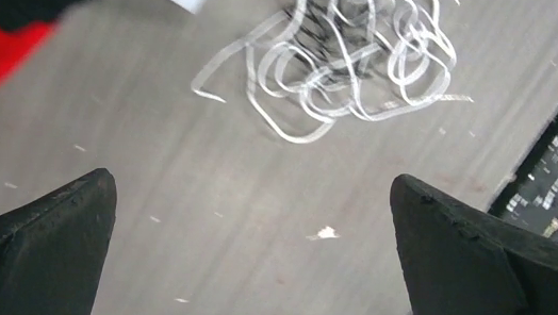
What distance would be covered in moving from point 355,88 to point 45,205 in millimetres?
250

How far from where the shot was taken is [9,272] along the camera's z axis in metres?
0.085

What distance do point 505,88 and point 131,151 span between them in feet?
0.892

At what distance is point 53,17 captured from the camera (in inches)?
10.47

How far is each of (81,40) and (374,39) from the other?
0.644 ft

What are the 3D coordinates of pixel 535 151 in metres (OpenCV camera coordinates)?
(0.194, -0.005, 0.357)

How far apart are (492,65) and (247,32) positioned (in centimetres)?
17.7

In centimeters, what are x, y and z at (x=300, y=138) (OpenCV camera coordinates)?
(1.5, -1.4, 33.0)

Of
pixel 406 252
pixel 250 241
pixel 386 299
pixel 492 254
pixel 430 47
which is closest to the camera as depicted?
pixel 492 254

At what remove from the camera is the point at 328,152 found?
1.102ft

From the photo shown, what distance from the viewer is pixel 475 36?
0.323m

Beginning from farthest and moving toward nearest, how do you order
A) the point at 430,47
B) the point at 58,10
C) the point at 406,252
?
the point at 430,47
the point at 58,10
the point at 406,252

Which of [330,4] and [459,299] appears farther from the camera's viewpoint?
[330,4]

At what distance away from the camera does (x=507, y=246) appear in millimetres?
87

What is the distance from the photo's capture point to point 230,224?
34.3 cm

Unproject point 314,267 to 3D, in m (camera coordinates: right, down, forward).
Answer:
(0.027, 0.084, 0.363)

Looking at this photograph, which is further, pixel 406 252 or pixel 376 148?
pixel 376 148

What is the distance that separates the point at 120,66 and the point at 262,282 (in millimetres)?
192

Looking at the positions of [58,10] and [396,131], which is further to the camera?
[396,131]

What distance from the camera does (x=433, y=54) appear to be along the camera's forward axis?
0.323m

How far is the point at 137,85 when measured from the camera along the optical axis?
0.304 m

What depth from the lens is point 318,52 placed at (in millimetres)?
312
